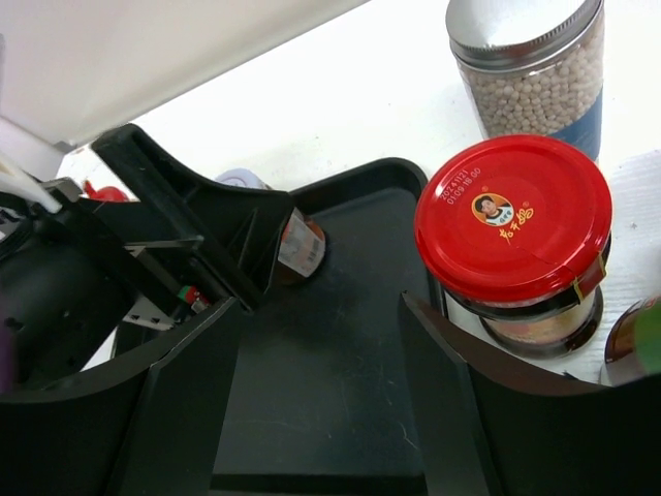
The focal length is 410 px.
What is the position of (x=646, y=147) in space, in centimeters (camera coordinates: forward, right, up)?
(25.2, 19.7, 6.6)

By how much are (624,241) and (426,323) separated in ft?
0.649

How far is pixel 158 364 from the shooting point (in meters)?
0.085

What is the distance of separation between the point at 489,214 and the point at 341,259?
0.653ft

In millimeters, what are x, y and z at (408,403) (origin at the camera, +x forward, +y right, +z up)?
(266, 50, -100)

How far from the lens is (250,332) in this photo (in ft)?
1.176

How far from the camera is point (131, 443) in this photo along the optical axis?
0.070 meters

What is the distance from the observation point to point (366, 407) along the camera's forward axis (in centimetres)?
28.0

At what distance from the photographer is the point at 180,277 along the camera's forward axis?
0.652 feet

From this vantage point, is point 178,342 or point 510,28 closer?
point 178,342

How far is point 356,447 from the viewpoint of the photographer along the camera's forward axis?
27.2cm

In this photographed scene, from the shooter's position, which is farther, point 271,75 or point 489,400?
point 271,75

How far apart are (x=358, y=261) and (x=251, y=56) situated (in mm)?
370

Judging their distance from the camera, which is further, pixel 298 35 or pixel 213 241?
pixel 298 35

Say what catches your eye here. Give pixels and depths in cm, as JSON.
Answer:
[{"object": "red-capped jar", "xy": [514, 217], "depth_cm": 14.1}]

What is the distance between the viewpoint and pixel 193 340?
0.333ft

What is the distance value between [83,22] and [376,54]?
40.2cm

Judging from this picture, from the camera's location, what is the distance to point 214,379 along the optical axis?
11.7 centimetres
